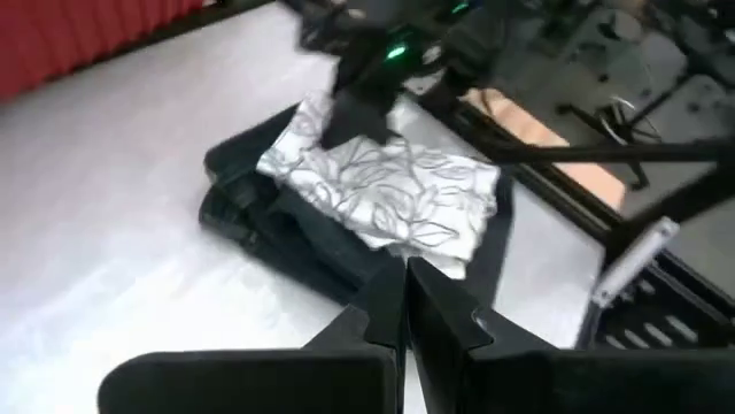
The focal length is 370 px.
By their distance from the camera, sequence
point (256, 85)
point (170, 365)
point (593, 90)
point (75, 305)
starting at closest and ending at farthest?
point (170, 365), point (75, 305), point (256, 85), point (593, 90)

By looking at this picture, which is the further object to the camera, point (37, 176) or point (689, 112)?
point (689, 112)

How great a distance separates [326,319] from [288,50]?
45.1 cm

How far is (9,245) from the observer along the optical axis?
35.3 cm

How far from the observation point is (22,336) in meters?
0.324

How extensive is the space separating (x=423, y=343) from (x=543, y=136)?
71.6cm

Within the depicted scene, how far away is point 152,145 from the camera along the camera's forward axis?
1.490 ft

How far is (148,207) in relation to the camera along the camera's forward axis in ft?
1.352

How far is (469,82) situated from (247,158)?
0.354m

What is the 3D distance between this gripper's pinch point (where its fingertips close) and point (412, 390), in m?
0.347

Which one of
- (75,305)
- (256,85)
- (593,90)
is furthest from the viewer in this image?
(593,90)

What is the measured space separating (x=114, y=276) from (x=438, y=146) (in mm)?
460

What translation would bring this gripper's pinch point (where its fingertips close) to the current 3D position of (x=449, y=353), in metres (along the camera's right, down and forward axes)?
(0.004, 0.006, -0.044)

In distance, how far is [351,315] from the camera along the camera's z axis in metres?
0.070

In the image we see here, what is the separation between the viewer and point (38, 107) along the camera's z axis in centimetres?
43.1

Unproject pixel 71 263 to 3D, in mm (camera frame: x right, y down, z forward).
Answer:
(-295, 52, 362)

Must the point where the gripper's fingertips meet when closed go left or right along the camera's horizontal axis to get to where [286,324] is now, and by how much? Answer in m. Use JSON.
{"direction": "left", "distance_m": 0.101}

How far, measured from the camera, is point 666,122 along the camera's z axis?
9.110 ft

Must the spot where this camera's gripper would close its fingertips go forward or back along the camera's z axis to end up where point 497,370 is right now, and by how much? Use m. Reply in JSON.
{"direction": "back", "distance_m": 0.062}

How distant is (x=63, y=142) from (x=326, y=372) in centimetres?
52.7

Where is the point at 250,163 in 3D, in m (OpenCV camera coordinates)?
(-0.128, -0.050, 0.396)

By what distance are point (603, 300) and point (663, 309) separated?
0.167 metres

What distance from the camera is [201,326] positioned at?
0.373m

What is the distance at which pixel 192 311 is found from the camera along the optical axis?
377mm

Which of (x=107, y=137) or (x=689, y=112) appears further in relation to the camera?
(x=689, y=112)

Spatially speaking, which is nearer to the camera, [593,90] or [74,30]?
[74,30]

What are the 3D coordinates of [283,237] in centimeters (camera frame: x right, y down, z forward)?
(-9.3, 2.8, 39.1)
